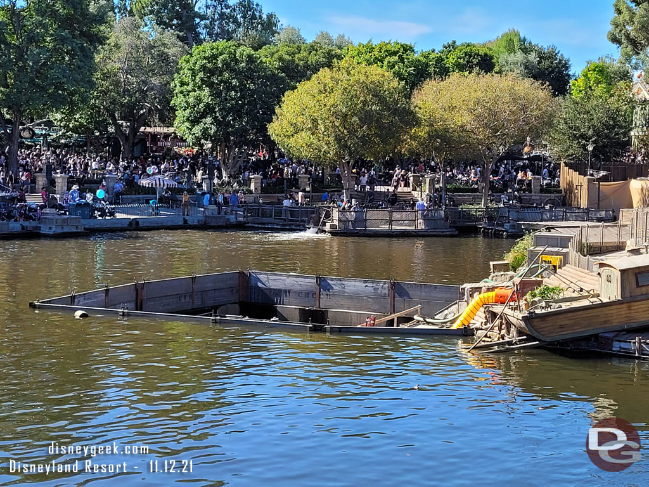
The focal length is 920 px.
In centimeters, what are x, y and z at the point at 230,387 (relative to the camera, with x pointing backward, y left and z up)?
(-2094, 214, -328)

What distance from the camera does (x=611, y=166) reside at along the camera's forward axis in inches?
2520

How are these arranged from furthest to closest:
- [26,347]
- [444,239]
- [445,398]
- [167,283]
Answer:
[444,239] → [167,283] → [26,347] → [445,398]

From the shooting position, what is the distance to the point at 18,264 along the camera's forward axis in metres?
38.9

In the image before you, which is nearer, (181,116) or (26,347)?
(26,347)

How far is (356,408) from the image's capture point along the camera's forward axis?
64.0 feet

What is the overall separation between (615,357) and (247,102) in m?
46.5

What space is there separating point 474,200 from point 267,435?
1896 inches

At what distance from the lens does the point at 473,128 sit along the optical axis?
60.2 meters

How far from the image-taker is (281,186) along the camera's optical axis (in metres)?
66.1

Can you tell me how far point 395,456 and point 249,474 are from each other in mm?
2739

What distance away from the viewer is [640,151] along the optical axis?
232 ft

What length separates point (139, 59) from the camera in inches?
2938

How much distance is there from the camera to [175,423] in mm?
18281

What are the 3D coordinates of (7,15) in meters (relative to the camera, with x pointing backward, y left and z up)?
(-59.22, 20.42, 14.67)

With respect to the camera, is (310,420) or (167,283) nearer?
(310,420)

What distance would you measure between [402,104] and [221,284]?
2792cm

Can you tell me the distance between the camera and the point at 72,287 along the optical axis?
3378 cm

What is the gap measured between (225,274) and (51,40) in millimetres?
31656

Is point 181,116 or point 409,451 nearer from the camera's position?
point 409,451

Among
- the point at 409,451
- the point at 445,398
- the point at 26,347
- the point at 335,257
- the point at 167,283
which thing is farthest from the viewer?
the point at 335,257

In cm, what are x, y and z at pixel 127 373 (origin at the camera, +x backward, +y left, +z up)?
(-2192, 469, -310)

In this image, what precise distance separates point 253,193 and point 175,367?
40885 mm
